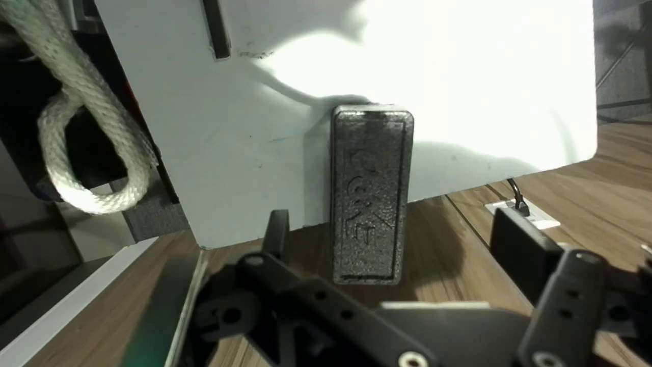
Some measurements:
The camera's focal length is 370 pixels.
1. Scanning the photo from the right edge inward, does the white outlet show up later than the black block at pixel [374, 193]?
No.
2. If a ripple spread out evenly in all directions from the camera, which object would it pass first, the white outlet or the black block at pixel [374, 193]?
The black block.
3. Suppose an object were set at the exact midpoint of the black block at pixel [374, 193] and the white outlet. Would it show up left of the black block at pixel [374, 193] in the image?
No.
4. In a depth map coloured red for near and blue for far, would the white outlet be redder than the black block at pixel [374, 193]?
No.
